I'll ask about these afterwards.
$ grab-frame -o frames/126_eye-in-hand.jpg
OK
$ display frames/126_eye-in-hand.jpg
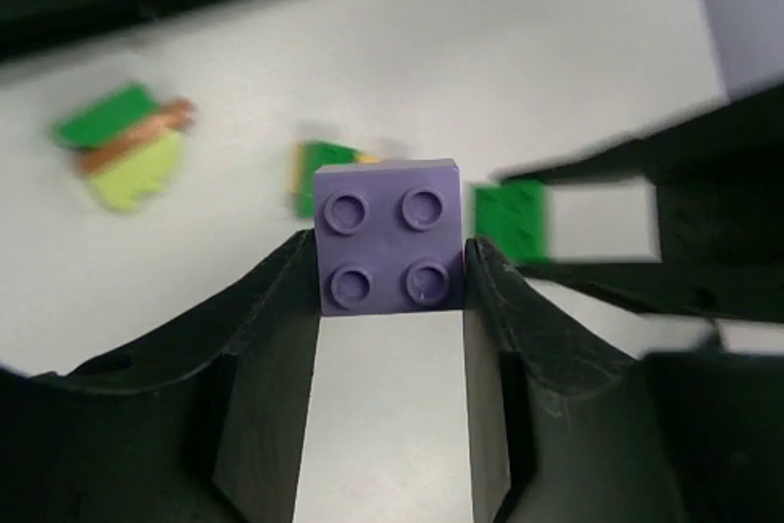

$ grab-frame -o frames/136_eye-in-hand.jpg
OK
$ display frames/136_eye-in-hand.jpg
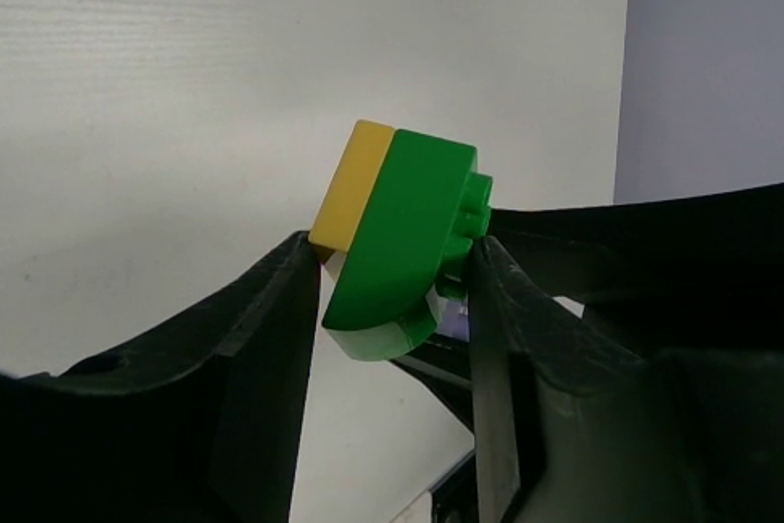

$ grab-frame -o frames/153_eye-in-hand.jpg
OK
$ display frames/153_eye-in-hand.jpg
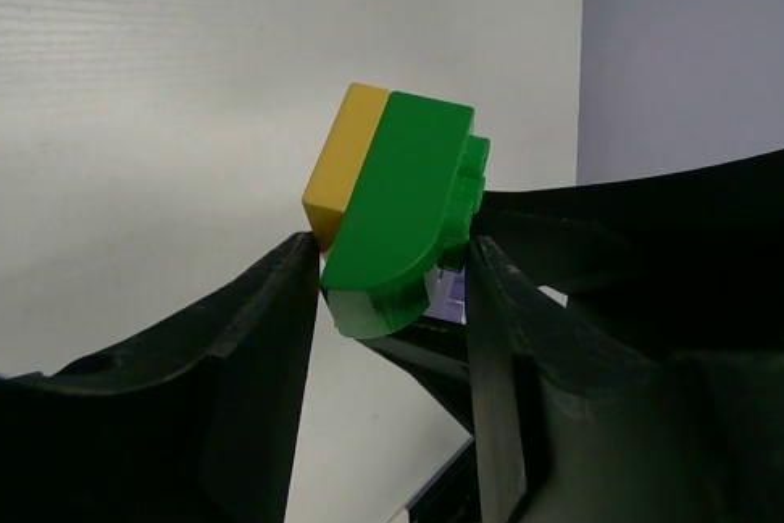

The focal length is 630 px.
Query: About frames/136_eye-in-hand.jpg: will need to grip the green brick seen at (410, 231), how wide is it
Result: 2.3cm.
